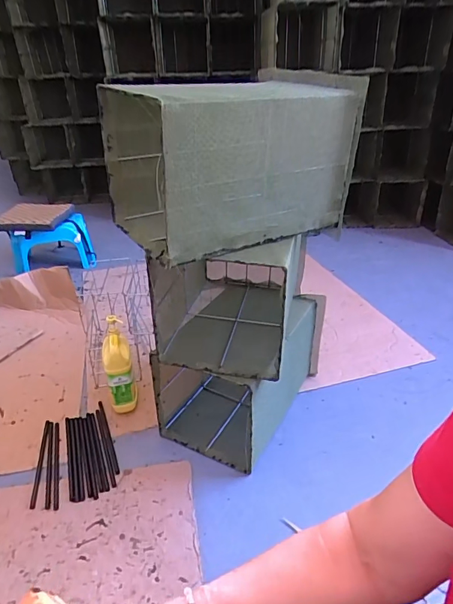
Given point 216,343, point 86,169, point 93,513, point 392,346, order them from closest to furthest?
point 93,513, point 216,343, point 392,346, point 86,169

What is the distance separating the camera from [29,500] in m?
0.939

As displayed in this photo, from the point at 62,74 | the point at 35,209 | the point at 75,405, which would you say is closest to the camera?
the point at 75,405

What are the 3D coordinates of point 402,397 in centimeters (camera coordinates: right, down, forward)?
(50.3, 27.3, 121.2)

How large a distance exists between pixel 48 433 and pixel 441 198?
216.4cm

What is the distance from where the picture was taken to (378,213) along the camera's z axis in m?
2.400

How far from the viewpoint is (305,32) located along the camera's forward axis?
7.701 ft

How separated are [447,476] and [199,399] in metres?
0.936

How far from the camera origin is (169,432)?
109.8 centimetres

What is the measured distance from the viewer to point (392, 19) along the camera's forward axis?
6.933 feet

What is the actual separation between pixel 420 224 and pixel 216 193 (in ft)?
6.701

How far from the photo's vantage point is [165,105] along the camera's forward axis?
1.928 feet

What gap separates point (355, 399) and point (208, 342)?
1.570 ft

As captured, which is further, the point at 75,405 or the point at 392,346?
the point at 392,346

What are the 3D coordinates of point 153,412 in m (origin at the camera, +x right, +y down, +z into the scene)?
(-0.202, 0.307, 1.181)

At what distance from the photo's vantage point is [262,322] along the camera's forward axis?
41.59 inches

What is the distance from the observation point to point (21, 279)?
1613mm

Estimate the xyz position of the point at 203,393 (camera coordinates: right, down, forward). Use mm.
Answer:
(-66, 260, 1208)

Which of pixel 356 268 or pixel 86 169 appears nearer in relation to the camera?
pixel 356 268

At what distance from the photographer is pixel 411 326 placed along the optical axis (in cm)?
152.7

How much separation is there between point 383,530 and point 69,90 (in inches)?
105.83

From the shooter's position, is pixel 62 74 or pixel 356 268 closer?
pixel 356 268

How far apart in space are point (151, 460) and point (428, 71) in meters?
2.201
